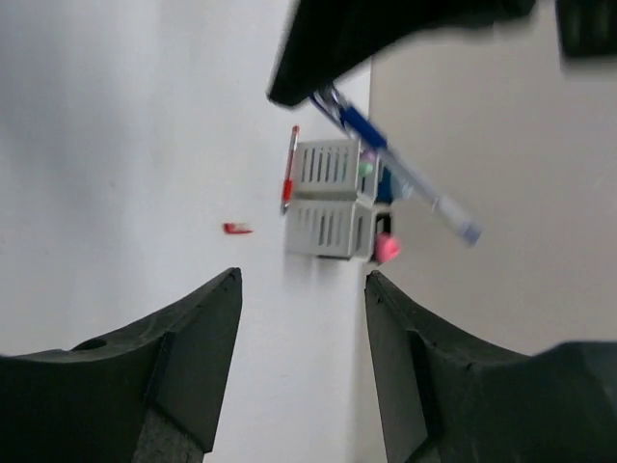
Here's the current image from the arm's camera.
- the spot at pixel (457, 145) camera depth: 75 cm.
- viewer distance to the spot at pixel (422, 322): 9 cm.
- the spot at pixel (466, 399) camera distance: 5 cm.
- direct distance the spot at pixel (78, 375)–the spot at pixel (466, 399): 5 cm.
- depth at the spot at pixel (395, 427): 9 cm.
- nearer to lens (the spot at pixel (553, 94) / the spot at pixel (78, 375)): The spot at pixel (78, 375).
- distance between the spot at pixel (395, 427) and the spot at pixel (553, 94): 76 cm.
